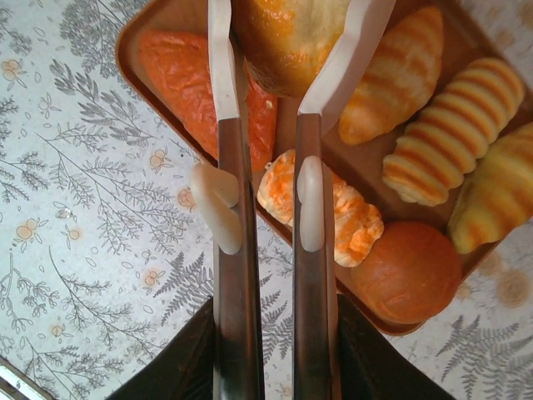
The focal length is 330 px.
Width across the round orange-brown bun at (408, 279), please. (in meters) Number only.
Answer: 0.082
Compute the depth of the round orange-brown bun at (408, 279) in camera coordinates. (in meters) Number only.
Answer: 0.265
